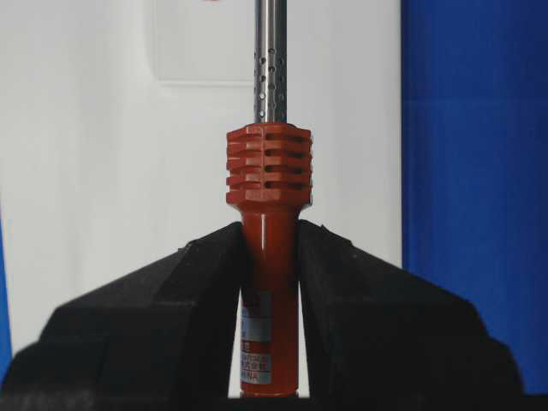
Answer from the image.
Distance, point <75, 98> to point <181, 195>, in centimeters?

~7.5 centimeters

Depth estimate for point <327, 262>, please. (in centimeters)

~10.9 centimeters

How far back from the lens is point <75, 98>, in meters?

~0.295 meters

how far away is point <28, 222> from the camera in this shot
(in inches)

~11.6 inches

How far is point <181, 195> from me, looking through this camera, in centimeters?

~30.6 centimeters

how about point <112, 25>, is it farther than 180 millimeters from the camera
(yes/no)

Yes

